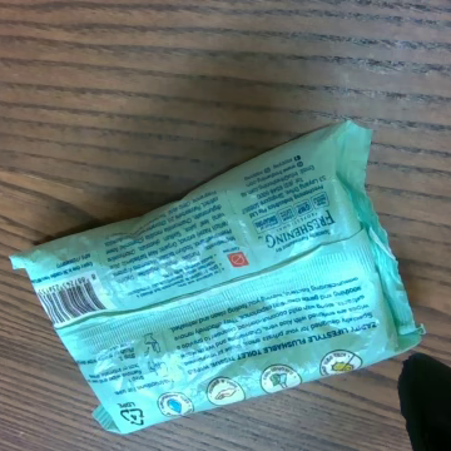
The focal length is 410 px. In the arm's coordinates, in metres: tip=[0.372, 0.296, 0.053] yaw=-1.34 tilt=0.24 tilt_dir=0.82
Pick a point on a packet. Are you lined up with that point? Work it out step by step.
Packet: pixel (222, 300)
Spot straight below the gripper: (220, 310)
Error right in the picture: about 0.001 m
Error up in the picture: about 0.004 m
Picture right, in the arm's axes = (cos(yaw), sin(yaw)) = (cos(-1.34), sin(-1.34)) = (0.229, -0.973)
Picture up, in the arm's axes = (-sin(yaw), cos(yaw)) = (0.973, 0.229)
Move = error right * picture right + error up * picture up = 0.001 * (0.229, -0.973) + 0.004 * (0.973, 0.229) = (0.004, 0.000) m
Goal = tip + move = (0.372, 0.296) + (0.004, 0.000) = (0.376, 0.296) m
Length of the move = sqrt(0.004^2 + 0.000^2) = 0.004 m
Lined up (within 0.02 m)? 0.004 < 0.02, so yes
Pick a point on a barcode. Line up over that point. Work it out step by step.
Barcode: pixel (68, 298)
Spot straight below the gripper: (220, 310)
Error right in the picture: about -0.051 m
Error up in the picture: about 0.001 m
Picture right, in the arm's axes = (cos(yaw), sin(yaw)) = (cos(-1.34), sin(-1.34)) = (0.229, -0.973)
Picture up, in the arm's axes = (-sin(yaw), cos(yaw)) = (0.973, 0.229)
Move = error right * picture right + error up * picture up = -0.051 * (0.229, -0.973) + 0.001 * (0.973, 0.229) = (-0.011, 0.050) m
Goal = tip + move = (0.372, 0.296) + (-0.011, 0.050) = (0.361, 0.346) m
Length of the move = sqrt((-0.011)^2 + 0.050^2) = 0.051 m
Already lined up (within 0.02 m)? 0.051 >= 0.02, so no
